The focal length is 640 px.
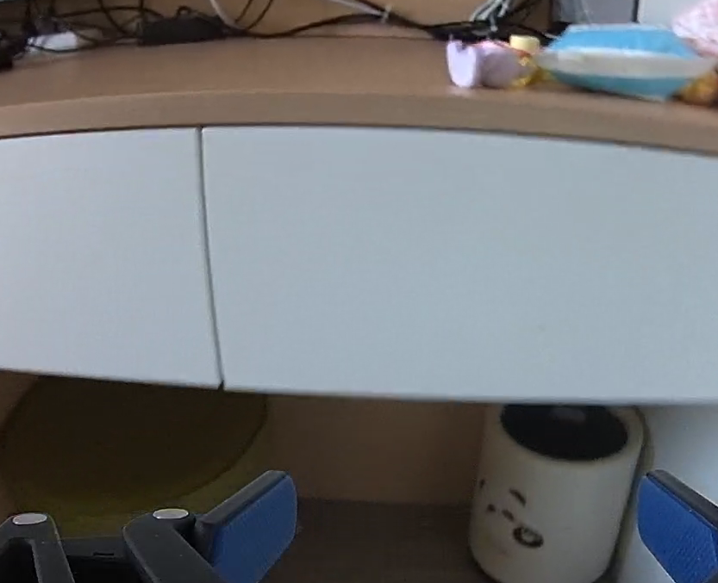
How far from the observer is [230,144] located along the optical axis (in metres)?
0.319

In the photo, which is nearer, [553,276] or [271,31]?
[553,276]

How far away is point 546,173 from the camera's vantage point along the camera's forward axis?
1.017ft

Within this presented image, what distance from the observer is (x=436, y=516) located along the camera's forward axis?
3.574ft

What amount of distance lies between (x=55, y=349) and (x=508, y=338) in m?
0.286

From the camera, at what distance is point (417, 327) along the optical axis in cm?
35.5

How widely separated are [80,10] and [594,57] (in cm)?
77.8

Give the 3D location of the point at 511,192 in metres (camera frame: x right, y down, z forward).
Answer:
(0.076, -0.051, 0.316)

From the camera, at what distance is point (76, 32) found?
78.6cm

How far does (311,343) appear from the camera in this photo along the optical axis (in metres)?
0.365

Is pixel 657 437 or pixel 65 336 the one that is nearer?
pixel 65 336

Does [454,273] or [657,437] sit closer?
[454,273]

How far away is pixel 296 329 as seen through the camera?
362 millimetres

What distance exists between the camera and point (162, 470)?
75.9 centimetres

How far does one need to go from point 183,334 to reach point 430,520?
83.5 cm

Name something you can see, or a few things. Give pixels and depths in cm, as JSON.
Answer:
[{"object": "wooden desktop", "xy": [246, 96], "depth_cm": 30.8}]

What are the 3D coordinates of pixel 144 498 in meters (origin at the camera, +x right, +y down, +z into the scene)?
(-0.263, 0.240, 0.713)

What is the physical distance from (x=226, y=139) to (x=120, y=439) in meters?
0.613
